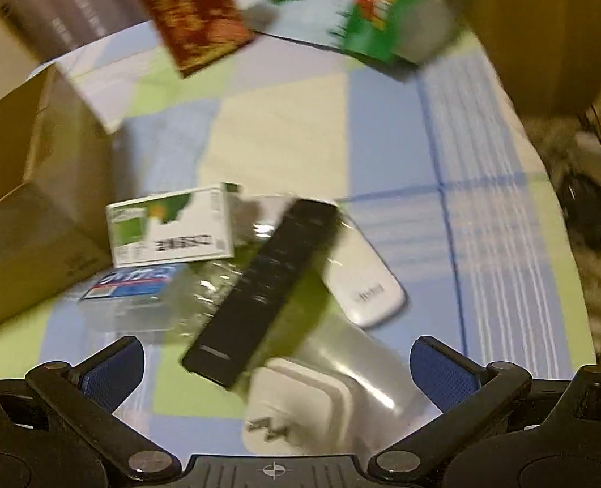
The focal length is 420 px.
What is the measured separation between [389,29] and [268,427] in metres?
0.36

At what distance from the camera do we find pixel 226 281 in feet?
0.99

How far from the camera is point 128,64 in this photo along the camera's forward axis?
0.58m

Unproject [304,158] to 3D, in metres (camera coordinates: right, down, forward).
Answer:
(0.004, -0.077, 0.381)

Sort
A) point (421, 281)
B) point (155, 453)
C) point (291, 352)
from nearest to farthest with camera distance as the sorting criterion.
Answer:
point (155, 453) → point (291, 352) → point (421, 281)

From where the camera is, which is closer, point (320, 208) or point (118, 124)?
point (320, 208)

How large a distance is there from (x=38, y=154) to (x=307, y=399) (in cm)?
28.1

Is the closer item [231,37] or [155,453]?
[155,453]

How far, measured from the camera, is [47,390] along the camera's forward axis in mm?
73

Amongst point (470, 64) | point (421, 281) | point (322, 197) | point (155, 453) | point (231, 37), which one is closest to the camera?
point (155, 453)

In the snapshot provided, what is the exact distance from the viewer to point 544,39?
0.66 m

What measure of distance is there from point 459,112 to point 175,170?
0.29 meters

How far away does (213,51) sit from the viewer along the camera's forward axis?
1.624 ft

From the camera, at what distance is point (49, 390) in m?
0.07

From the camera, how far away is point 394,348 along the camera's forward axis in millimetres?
271

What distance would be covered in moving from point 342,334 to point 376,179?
144 mm

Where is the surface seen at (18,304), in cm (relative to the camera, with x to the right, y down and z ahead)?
(-29.0, 6.4, 36.5)

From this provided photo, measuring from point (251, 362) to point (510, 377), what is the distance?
177 mm

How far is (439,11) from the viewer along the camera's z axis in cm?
38.1

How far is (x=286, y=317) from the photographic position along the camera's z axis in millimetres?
284

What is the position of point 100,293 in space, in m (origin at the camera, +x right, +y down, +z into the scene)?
(-0.153, 0.039, 0.299)

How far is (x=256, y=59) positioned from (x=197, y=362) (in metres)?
0.39

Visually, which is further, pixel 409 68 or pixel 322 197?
pixel 409 68
